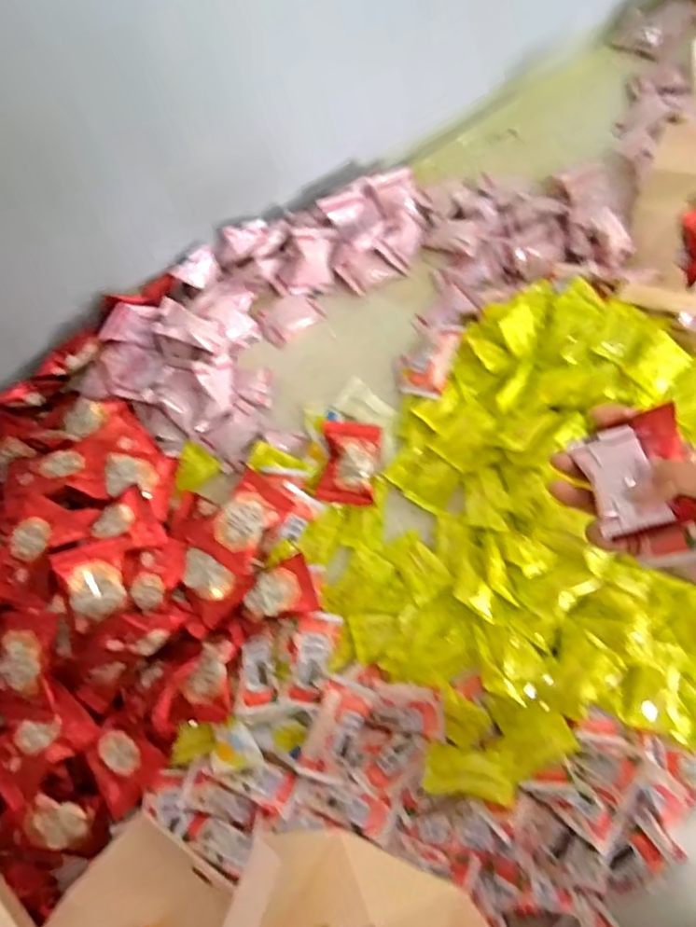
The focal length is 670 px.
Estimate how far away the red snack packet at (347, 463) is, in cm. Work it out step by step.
Opposite edges: (354, 421), (343, 504)
Real size ≈ 7.3 cm
Size in the image = √((354 - 343)² + (504 - 421)²) = 84 px
Depth = focal length · real size / size in the image = 670 · 7.3 / 84 = 58.2 cm
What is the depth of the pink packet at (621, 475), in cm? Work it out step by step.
Opposite edges: (600, 431), (640, 532)
Real size ≈ 6.5 cm
Size in the image = √((640 - 600)² + (532 - 431)²) = 109 px
Depth = focal length · real size / size in the image = 670 · 6.5 / 109 = 40.0 cm
